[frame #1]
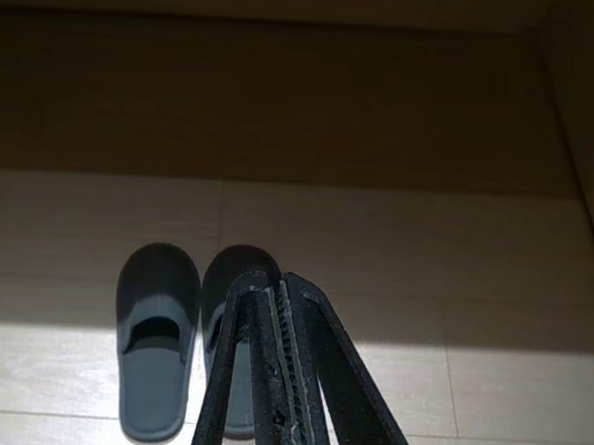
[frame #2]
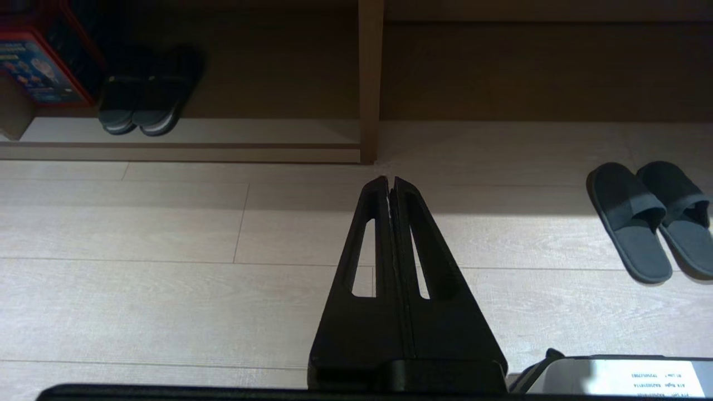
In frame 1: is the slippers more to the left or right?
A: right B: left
B
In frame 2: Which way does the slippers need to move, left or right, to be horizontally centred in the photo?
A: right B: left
B
